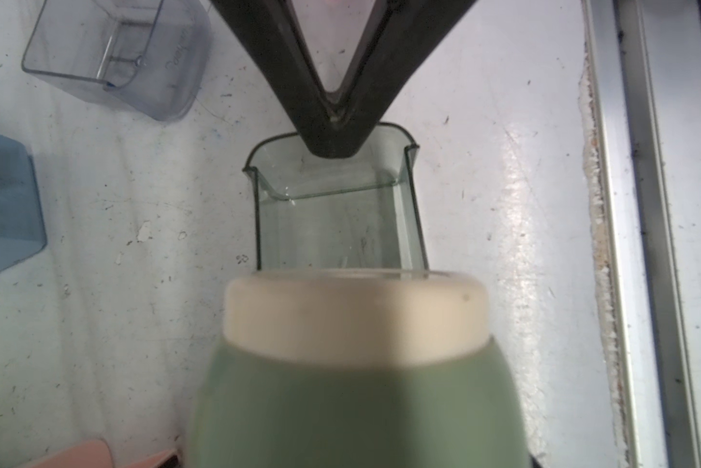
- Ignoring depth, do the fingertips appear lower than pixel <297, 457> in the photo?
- no
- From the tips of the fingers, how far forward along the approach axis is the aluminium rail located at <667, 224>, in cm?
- 3.9 cm
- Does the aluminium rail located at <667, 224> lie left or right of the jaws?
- right
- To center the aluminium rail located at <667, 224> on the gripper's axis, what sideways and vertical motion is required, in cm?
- right by 11.4 cm, then up by 3.3 cm
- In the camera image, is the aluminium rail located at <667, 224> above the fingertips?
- yes
